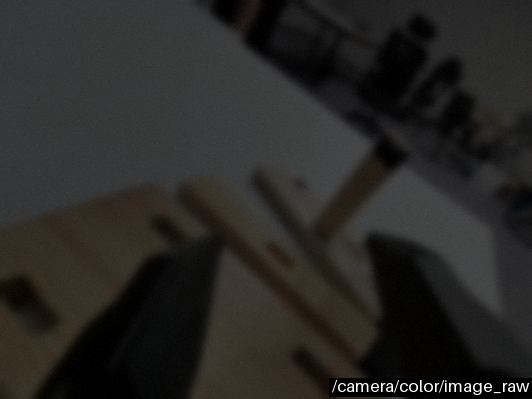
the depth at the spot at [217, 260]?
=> 9.9 cm.
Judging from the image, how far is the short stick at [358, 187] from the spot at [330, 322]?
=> 11.9 cm.
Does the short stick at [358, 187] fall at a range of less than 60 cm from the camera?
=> Yes.
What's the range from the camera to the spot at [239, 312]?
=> 18.1 cm.
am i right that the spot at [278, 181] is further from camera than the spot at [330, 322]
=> Yes.
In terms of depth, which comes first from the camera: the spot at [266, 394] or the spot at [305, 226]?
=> The spot at [266, 394].
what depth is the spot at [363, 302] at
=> 24.3 cm.
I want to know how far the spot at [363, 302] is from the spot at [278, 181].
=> 16.0 cm.
